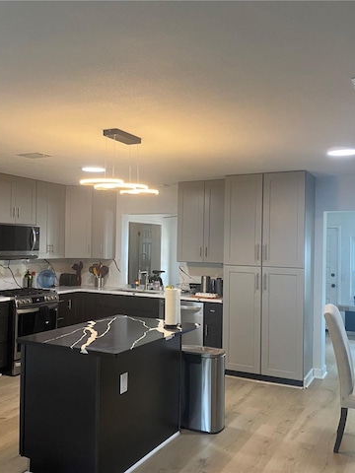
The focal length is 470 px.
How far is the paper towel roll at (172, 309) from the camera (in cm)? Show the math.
Endpoints: (172, 287), (172, 327)
Physical size ≈ 31.1 cm
Apparent size = 327 - 287 = 40 px
Depth = focal length * physical size / apparent size = 470 * 31.1 / 40 = 365.4 cm
